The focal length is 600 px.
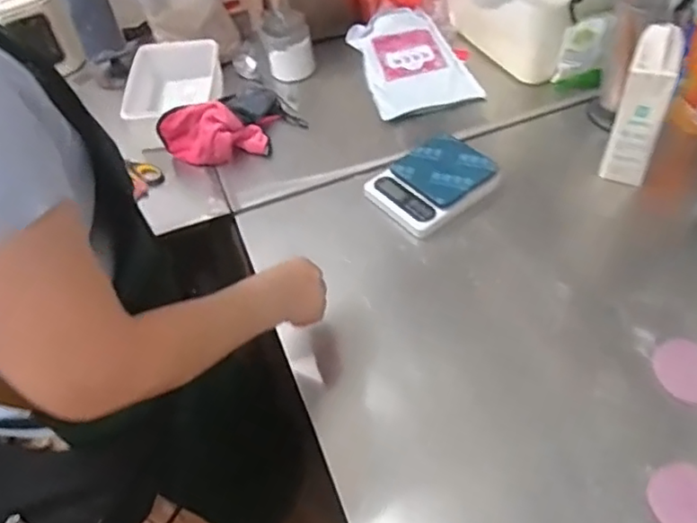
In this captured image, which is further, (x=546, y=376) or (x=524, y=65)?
(x=524, y=65)

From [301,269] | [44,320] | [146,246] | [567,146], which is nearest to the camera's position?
[44,320]

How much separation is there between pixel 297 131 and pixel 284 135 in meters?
0.029

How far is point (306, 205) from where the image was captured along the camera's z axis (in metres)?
0.928

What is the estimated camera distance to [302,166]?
982 millimetres

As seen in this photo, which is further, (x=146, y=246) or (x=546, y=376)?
(x=546, y=376)

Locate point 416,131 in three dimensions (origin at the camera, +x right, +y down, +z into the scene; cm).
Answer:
(12.3, -23.5, 108.1)

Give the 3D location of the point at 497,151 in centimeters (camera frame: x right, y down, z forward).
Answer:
(27.8, -20.6, 111.1)

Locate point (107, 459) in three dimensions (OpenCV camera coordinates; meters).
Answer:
(-0.238, 0.196, 0.602)

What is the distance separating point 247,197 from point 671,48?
2.088ft

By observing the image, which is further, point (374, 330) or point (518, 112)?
point (518, 112)

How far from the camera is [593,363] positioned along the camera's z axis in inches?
28.48

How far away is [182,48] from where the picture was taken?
1.101 m

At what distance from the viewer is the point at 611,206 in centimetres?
102.9

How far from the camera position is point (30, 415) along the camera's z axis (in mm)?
564

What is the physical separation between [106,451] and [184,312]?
0.177 m

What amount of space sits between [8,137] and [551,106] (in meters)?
0.909

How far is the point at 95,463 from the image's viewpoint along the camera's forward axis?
23.77 inches

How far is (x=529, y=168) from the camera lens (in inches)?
43.24

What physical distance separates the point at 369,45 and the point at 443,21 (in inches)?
7.32

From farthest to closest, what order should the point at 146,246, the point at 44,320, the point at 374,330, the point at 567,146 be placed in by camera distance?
the point at 567,146 → the point at 374,330 → the point at 146,246 → the point at 44,320

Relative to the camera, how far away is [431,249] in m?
0.845

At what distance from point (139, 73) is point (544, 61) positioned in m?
0.714
